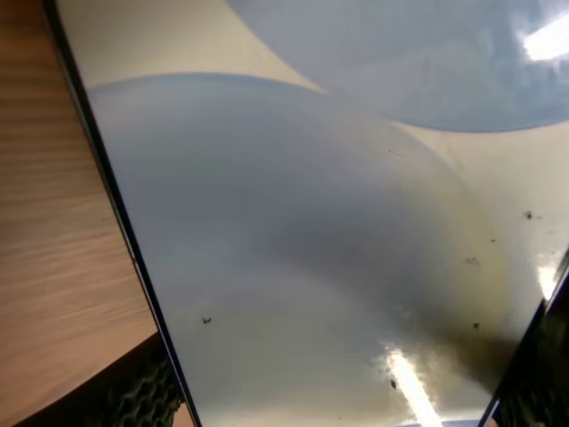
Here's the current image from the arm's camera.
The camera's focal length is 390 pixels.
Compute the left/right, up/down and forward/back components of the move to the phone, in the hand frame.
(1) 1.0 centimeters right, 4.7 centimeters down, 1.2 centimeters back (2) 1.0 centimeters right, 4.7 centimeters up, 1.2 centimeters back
(2)
